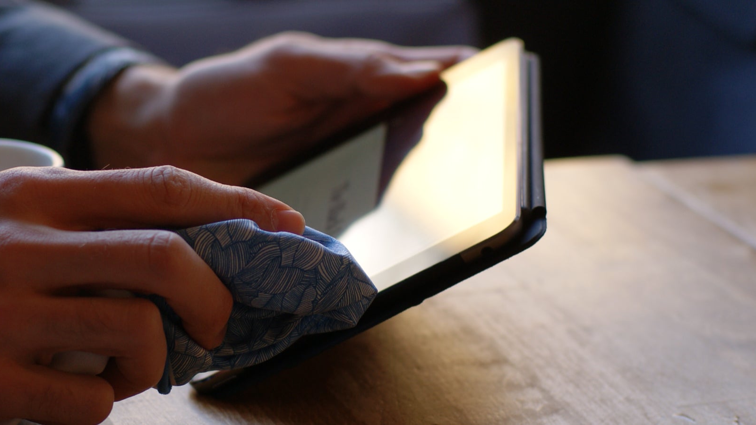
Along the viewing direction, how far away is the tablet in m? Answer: approx. 0.434 m
